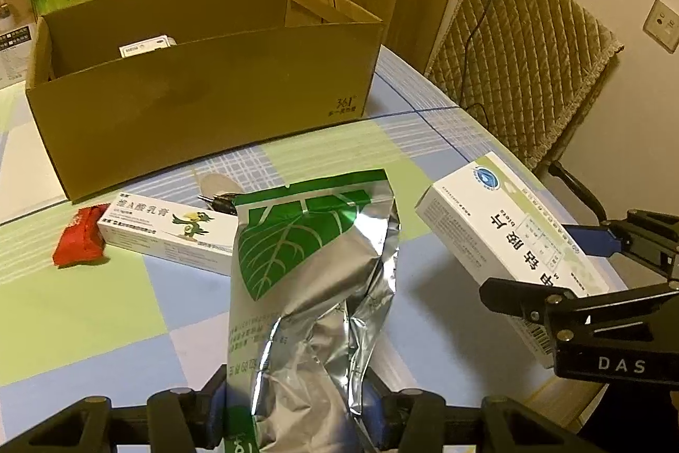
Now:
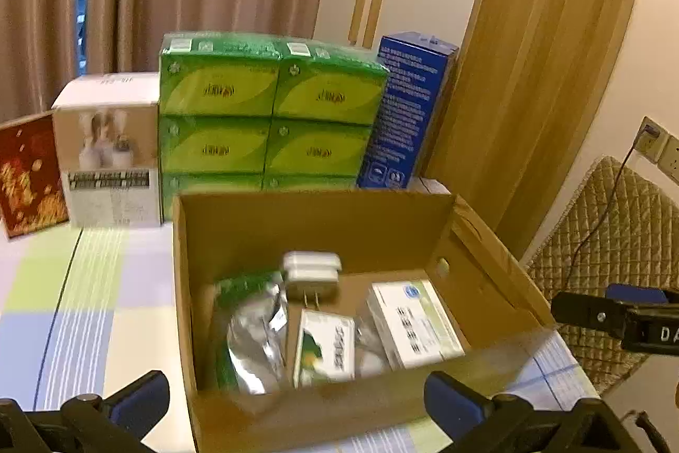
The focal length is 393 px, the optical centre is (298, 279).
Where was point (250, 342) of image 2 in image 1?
hidden
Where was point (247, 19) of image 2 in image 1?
out of view
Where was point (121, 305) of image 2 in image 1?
[14, 126]
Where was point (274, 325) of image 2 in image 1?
hidden
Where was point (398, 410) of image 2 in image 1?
[231, 112]
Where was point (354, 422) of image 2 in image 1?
[189, 126]
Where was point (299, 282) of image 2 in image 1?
[149, 57]
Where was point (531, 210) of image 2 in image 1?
[420, 22]
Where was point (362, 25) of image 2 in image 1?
out of view
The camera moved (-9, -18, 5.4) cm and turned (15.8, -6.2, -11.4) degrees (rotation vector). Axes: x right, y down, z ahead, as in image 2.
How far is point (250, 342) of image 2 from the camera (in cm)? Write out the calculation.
Same point in image 1: hidden, so can't triangulate
Depth ~ 36.1 cm
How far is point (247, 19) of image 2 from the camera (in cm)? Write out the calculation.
Same point in image 1: out of view, so can't triangulate
Depth ~ 112.9 cm
